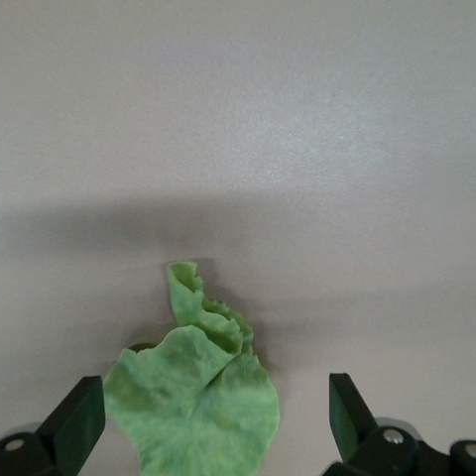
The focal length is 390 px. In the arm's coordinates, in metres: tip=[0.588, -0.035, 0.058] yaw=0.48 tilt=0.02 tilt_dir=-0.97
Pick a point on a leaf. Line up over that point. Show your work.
Leaf: at (195, 402)
Where the gripper would land: (221, 333)
Offset right in the image ≈ -0.016 m
Offset up in the image ≈ -0.044 m
Image right, in the arm's axes = (cos(yaw), sin(yaw)) = (cos(0.48), sin(0.48)) = (0.887, 0.462)
Image up, in the arm's axes = (-sin(yaw), cos(yaw)) = (-0.462, 0.887)
Move = offset right * image right + offset up * image up = -0.016 * (0.887, 0.462) + (-0.044) * (-0.462, 0.887) = (0.006, -0.046) m
New position = tip + move = (0.588, -0.035) + (0.006, -0.046) = (0.594, -0.081) m
Distance to move = sqrt(0.006^2 + (-0.046)^2) = 0.046 m
Lined up to begin with (within 0.02 m)? 0.046 >= 0.02, so no
